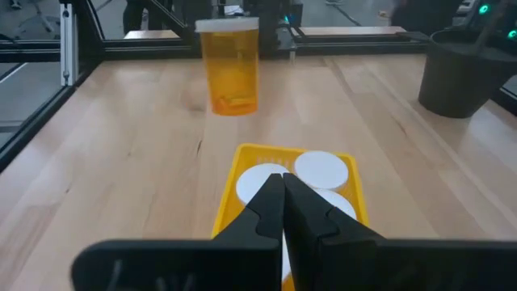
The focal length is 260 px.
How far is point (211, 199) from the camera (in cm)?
27.8
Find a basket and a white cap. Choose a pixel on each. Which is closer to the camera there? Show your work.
Basket: pixel (254, 154), depth ~ 26.1 cm
White cap: pixel (243, 23), depth ~ 17.4 cm
Depths: 17.4 < 26.1
Closer to the camera: white cap
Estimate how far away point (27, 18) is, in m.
2.625
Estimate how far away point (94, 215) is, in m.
0.260
